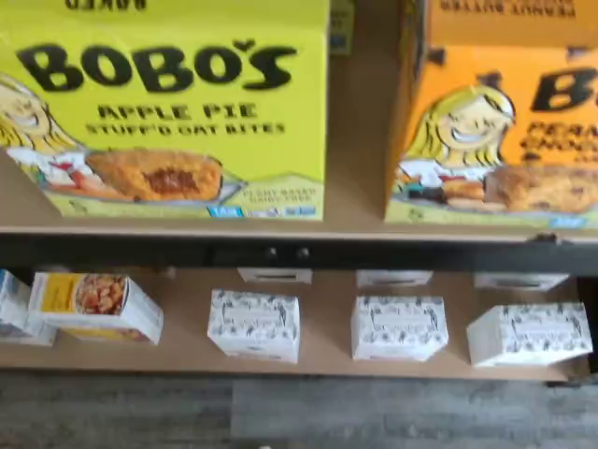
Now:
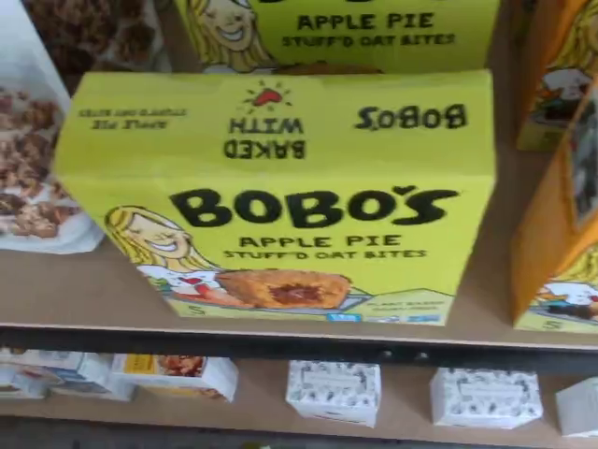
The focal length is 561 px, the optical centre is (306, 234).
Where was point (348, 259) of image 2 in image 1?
[211, 135]
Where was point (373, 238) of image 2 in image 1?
[229, 108]
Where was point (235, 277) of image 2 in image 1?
[106, 160]
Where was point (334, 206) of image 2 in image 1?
[181, 65]
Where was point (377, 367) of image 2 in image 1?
[295, 301]
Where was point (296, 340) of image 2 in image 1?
[184, 239]
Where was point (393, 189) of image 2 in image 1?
[234, 44]
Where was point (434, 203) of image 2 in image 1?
[276, 63]
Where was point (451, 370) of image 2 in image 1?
[366, 301]
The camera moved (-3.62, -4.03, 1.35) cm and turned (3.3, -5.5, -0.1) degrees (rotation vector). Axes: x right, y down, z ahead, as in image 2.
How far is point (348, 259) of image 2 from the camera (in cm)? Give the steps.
Same point in image 1: (211, 135)
Lens distortion: small
With the camera's turn undone = (211, 135) rotated by (-3.3, 5.5, 0.1) degrees = (266, 169)
Disparity in y = 169 - 259 = -90 px
Pixels from centre = 169 - 234 = -65 px
Depth = (focal length * move down - pixels from centre * move ahead) / disparity = (561 * (-4.03) - (-65) * 1.35) / (-90) = (-2260.83 - (-87.75)) / (-90) = -2173.08 / (-90) = 24.1 cm
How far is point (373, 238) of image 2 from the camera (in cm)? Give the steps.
Same point in image 1: (229, 108)
Lens distortion: small
With the camera's turn undone = (229, 108) rotated by (-3.3, 5.5, 0.1) degrees = (284, 142)
Disparity in y = 142 - 238 = -96 px
Pixels from centre = 142 - 234 = -92 px
Depth = (focal length * move down - pixels from centre * move ahead) / disparity = (561 * (-4.03) - (-92) * 1.35) / (-96) = (-2260.83 - (-124.2)) / (-96) = -2136.63 / (-96) = 22.3 cm
